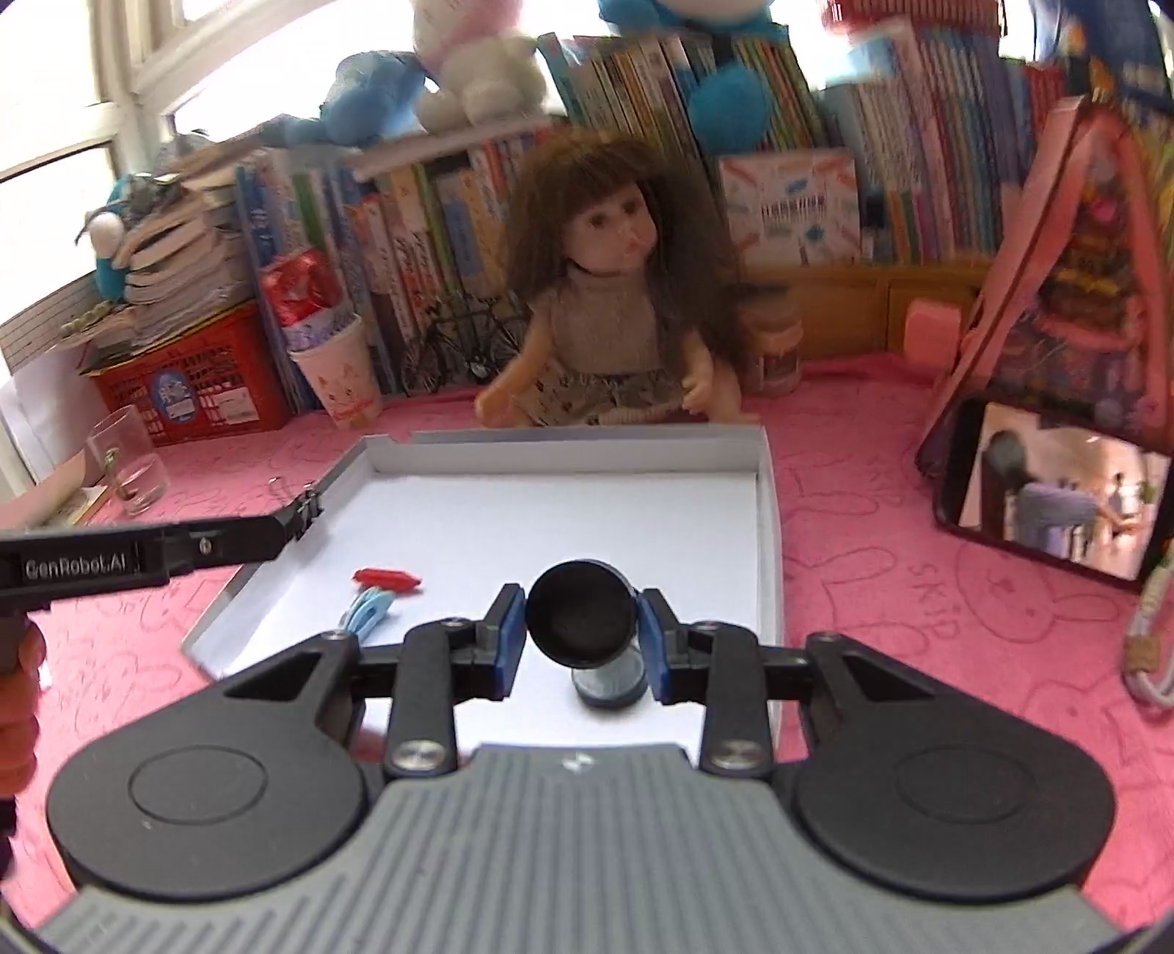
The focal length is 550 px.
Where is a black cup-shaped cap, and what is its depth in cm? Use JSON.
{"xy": [580, 613], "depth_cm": 14.4}
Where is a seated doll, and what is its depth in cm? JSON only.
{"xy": [608, 323], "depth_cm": 39.7}
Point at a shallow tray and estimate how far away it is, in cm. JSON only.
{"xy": [767, 514], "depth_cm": 27.3}
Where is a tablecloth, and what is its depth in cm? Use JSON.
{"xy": [916, 587], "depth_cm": 24.1}
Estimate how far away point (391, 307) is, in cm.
53.1
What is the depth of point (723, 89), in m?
0.36
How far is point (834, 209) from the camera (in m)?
0.39
